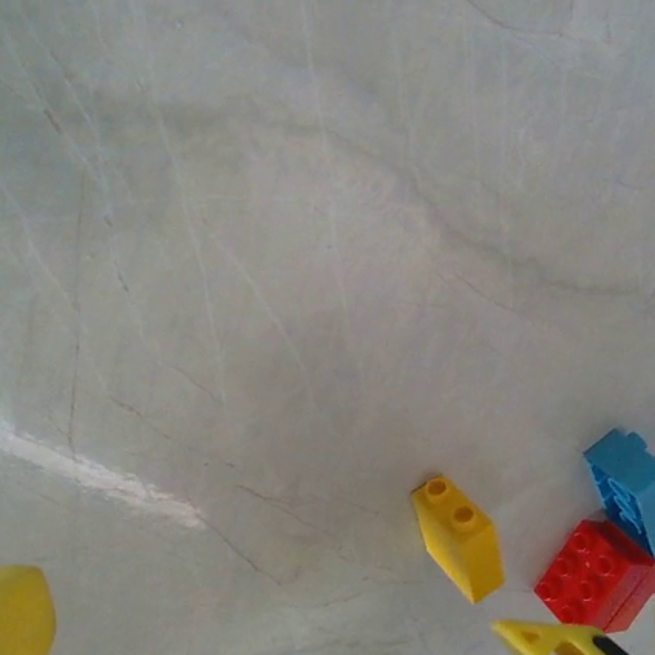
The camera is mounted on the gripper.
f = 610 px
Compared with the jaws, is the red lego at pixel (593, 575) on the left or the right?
right

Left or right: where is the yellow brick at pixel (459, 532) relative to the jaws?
right

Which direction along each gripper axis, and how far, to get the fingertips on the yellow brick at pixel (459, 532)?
right 3.9cm, then down 7.6cm, then forward 10.2cm

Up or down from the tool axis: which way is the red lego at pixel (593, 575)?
down

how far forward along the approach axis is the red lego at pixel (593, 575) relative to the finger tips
14.9cm

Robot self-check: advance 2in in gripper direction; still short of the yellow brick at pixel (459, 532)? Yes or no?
yes

